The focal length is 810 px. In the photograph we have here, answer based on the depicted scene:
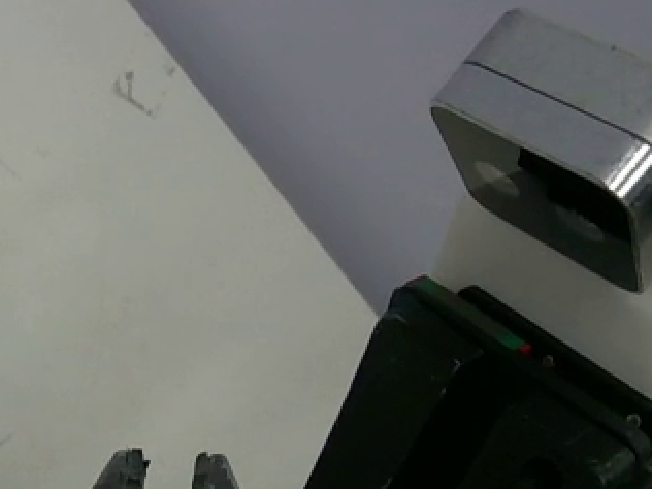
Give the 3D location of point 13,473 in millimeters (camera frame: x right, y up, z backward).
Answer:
(-174, -127, -421)

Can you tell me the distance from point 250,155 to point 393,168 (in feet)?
0.442

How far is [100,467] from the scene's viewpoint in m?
0.463

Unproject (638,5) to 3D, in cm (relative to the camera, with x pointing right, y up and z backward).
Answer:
(23.5, 18.0, -66.3)

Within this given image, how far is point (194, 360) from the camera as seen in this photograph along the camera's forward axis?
22.44 inches

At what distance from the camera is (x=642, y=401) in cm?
16.0

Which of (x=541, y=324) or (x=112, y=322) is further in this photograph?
(x=112, y=322)

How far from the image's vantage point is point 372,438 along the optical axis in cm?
16.8

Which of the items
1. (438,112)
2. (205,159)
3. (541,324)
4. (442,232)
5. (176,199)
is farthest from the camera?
(442,232)

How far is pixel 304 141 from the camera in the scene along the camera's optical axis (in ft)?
2.652

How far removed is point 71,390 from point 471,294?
36.2 cm

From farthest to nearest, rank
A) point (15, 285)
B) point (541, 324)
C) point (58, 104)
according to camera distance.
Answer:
point (58, 104) → point (15, 285) → point (541, 324)

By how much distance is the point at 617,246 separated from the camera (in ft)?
0.473

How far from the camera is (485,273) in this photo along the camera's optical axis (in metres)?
0.180

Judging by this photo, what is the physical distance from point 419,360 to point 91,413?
36.6cm

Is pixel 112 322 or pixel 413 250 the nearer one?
pixel 112 322

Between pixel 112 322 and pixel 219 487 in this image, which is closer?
pixel 219 487

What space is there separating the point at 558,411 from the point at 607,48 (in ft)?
0.211

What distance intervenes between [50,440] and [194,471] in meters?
0.365

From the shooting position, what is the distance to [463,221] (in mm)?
181

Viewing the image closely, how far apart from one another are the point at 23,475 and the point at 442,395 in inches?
13.47

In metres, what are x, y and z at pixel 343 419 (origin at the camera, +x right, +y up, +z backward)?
(0.004, -0.038, -0.173)

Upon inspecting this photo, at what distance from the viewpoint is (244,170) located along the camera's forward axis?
750mm
